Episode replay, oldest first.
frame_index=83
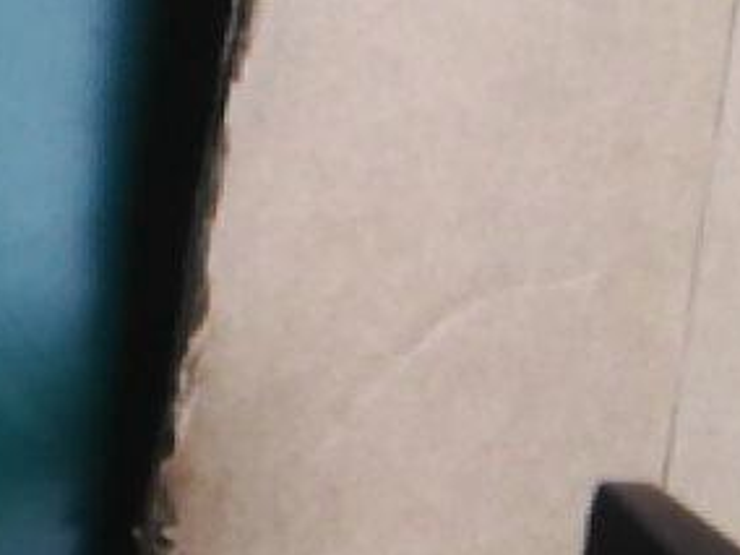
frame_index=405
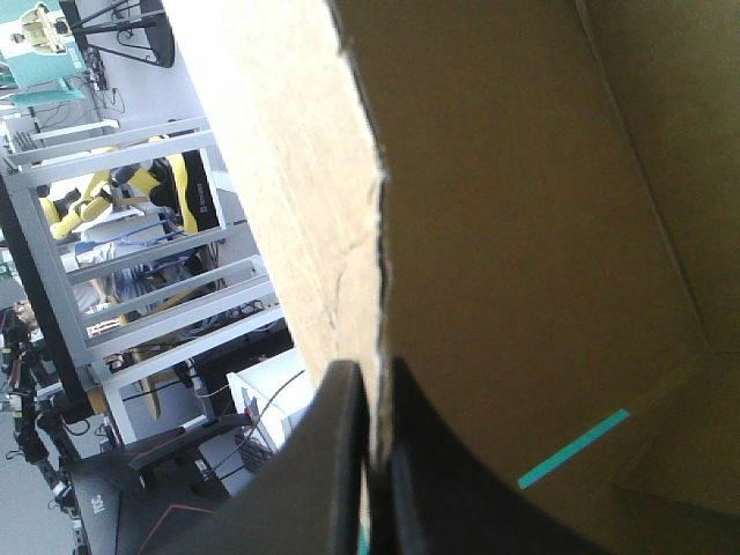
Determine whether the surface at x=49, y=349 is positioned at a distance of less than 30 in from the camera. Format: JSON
{"value": false}

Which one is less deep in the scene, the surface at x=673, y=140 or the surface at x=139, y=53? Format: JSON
{"value": "surface at x=673, y=140"}

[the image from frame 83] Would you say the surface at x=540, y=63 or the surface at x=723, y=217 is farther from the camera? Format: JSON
{"value": "surface at x=723, y=217"}

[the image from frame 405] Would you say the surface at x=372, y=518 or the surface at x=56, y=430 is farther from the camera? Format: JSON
{"value": "surface at x=56, y=430"}

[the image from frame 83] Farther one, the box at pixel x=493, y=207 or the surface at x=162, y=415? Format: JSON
{"value": "box at pixel x=493, y=207"}

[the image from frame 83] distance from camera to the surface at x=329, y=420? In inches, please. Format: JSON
{"value_in": 6.7}

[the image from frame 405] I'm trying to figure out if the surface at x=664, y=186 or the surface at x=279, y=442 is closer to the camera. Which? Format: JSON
{"value": "surface at x=664, y=186"}

